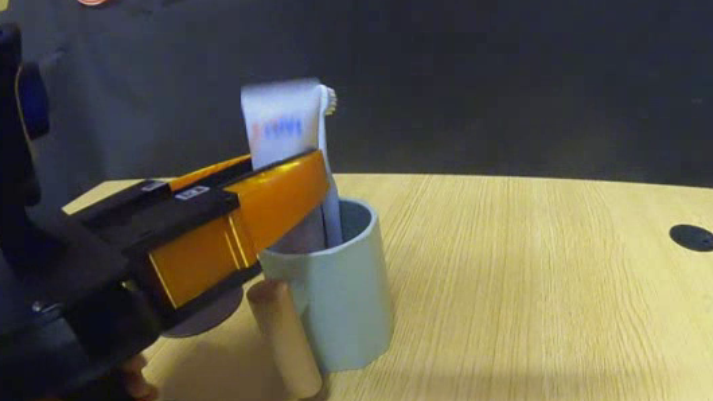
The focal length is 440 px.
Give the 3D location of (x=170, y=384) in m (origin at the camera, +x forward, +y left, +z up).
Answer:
(0.273, 0.144, -0.145)

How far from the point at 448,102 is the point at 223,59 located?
1.021 ft

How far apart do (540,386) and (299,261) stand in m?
0.166

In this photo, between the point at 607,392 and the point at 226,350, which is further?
the point at 226,350

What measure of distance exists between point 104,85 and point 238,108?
31.3 centimetres

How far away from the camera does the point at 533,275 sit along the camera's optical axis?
33.3cm

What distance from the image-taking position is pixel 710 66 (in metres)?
0.327

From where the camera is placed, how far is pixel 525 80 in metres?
0.432

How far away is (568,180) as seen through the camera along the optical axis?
48.6 centimetres

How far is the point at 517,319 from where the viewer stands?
0.937 feet

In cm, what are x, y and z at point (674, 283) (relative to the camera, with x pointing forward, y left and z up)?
(28.2, -26.0, -7.2)

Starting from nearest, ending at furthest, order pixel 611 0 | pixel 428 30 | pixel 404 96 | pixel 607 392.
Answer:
pixel 607 392, pixel 611 0, pixel 428 30, pixel 404 96

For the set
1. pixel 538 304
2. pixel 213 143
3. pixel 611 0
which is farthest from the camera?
pixel 213 143

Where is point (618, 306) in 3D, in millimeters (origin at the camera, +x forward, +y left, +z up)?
(274, -194, -87)

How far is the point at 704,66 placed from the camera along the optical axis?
0.331 meters

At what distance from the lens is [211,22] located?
0.522m

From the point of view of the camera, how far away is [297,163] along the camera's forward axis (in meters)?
0.192

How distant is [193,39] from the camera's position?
21.57 inches

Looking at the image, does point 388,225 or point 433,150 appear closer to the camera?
point 388,225

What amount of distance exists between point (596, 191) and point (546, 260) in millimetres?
168

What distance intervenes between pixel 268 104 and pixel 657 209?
1.375 ft

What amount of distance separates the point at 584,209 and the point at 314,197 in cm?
34.1

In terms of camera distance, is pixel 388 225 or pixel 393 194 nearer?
pixel 388 225
